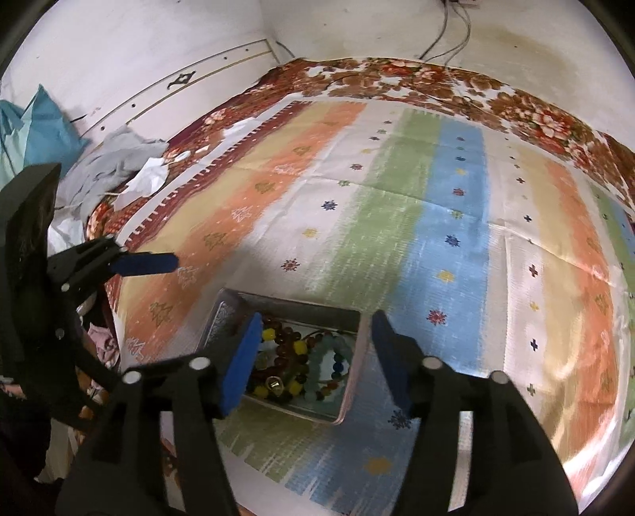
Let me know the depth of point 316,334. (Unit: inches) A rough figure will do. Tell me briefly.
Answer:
Point 316,334 appears at a camera distance of 10 in.
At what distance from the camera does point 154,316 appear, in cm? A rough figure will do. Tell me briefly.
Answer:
Point 154,316 lies at roughly 28 cm from the camera.
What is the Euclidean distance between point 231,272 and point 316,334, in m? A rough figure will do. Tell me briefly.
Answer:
Taking depth into account, point 231,272 and point 316,334 are 0.15 m apart.
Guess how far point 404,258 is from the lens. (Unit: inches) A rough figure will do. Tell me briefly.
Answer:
The estimated depth of point 404,258 from the camera is 12 in.
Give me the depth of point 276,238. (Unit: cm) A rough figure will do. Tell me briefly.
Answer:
Measured from the camera, point 276,238 is 35 cm away.
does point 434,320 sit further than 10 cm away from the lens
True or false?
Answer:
True.
